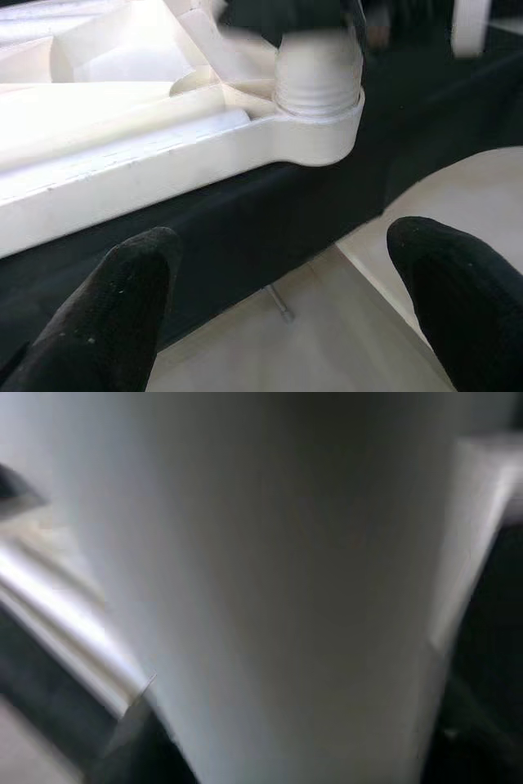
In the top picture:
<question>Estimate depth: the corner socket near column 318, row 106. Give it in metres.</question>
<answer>I'd estimate 0.184 m.</answer>
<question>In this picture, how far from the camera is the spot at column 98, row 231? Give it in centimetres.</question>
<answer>The depth is 19.2 cm.</answer>
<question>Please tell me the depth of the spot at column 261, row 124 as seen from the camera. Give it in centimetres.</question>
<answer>The camera is 19.1 cm from the spot at column 261, row 124.</answer>
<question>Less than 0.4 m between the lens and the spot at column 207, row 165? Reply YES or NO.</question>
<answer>YES</answer>
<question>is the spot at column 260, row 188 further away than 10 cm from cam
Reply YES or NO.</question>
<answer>YES</answer>
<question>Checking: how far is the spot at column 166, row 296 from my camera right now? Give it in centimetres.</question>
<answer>8.5 cm or so.</answer>
